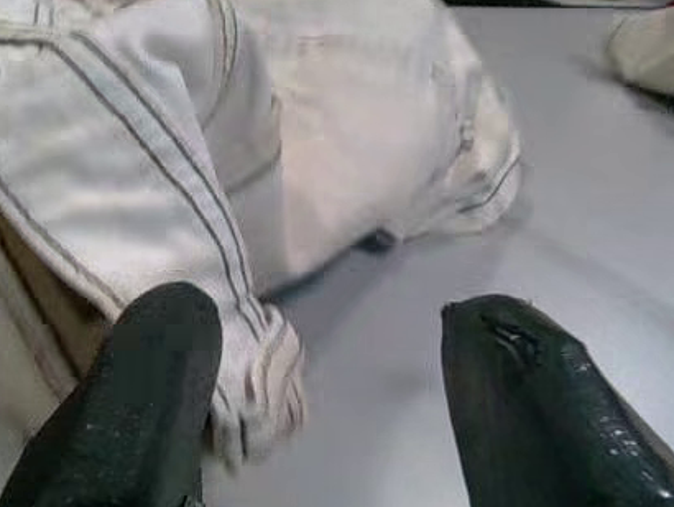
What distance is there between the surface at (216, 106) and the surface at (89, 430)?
roughly 0.117 metres
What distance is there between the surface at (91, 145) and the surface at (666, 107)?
roughly 0.541 metres
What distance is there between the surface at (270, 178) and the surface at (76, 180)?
roughly 0.071 metres
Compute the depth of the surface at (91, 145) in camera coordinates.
roughly 0.137 metres
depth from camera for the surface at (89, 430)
roughly 0.063 metres
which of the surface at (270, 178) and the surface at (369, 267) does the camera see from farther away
the surface at (369, 267)
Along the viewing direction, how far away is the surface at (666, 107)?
roughly 0.566 metres
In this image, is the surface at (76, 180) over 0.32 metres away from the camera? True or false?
false
